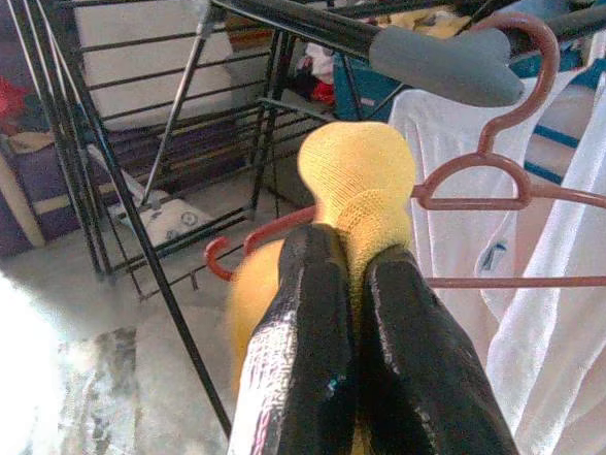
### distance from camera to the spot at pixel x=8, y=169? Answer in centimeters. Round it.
126 cm.

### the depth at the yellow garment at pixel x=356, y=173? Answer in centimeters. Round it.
10 cm.

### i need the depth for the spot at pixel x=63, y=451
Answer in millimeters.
854 mm.

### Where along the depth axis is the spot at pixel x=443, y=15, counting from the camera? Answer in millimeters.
912 mm.

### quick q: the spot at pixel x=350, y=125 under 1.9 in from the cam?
No.

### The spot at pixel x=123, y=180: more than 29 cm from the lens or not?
Yes.

